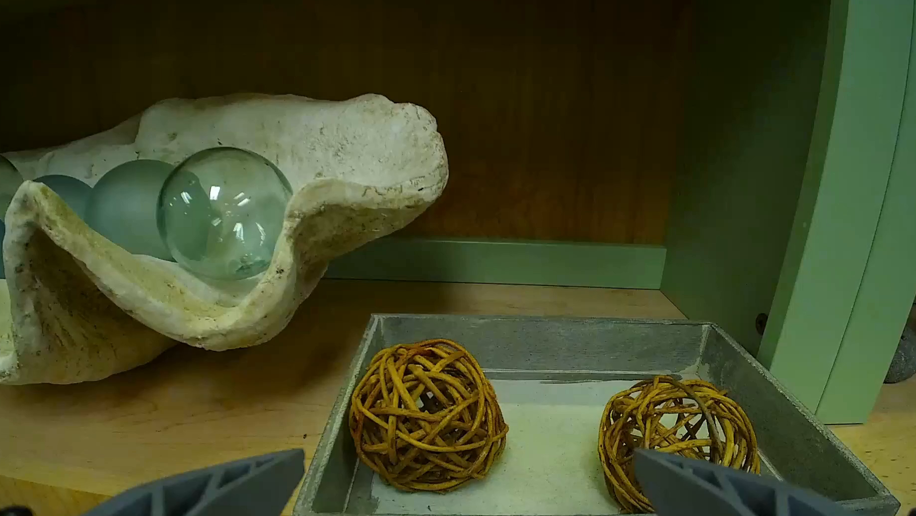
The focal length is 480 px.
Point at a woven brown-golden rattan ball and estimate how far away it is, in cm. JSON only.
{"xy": [426, 421], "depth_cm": 23.2}
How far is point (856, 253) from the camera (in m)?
0.28
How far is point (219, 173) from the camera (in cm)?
31.7
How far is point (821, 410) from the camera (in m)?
0.33
